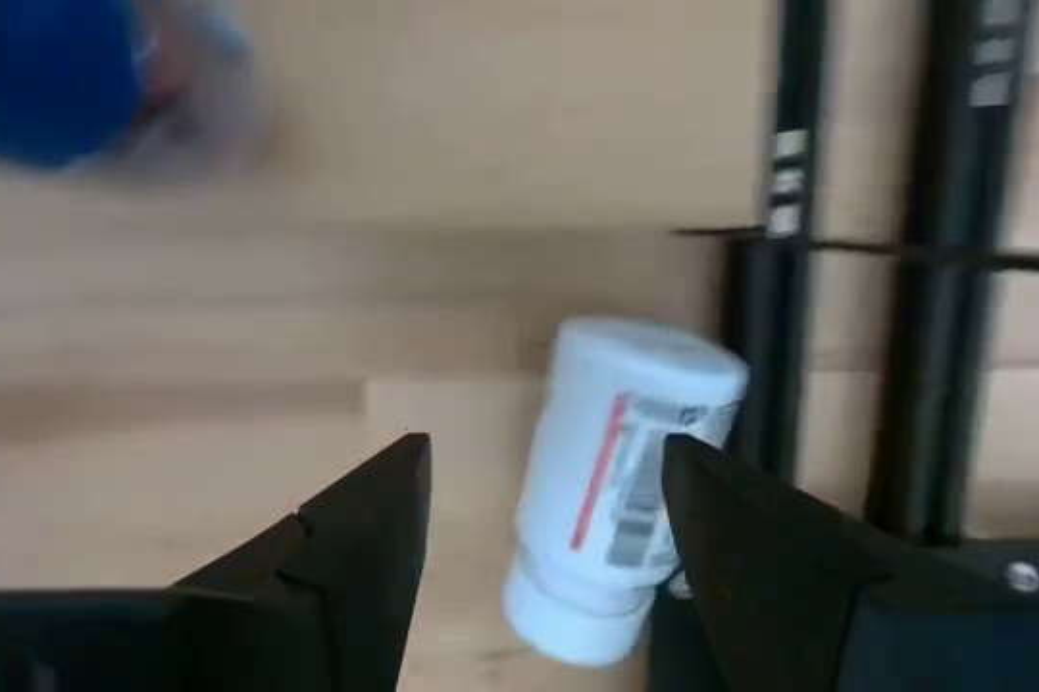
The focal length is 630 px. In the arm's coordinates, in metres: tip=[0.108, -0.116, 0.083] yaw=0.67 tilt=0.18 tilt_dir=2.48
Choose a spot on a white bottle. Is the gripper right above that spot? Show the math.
White bottle: pixel (647, 383)
Going straight down, the gripper lands at: (544, 376)
Gap right in the image ≈ 0.024 m
Gap up in the image ≈ 0.003 m
Image right, in the arm's axes = (cos(yaw), sin(yaw)) = (cos(0.67), sin(0.67)) = (0.784, 0.621)
Image up, in the arm's axes = (-sin(yaw), cos(yaw)) = (-0.621, 0.784)
Move = gap right * image right + gap up * image up = 0.024 * (0.784, 0.621) + 0.003 * (-0.621, 0.784) = (0.017, 0.017) m
Goal = tip + move = (0.108, -0.116) + (0.017, 0.017) = (0.125, -0.099) m
Distance to move = sqrt(0.017^2 + 0.017^2) = 0.024 m
Lined up (within 0.02 m)? 0.024 >= 0.02, so no
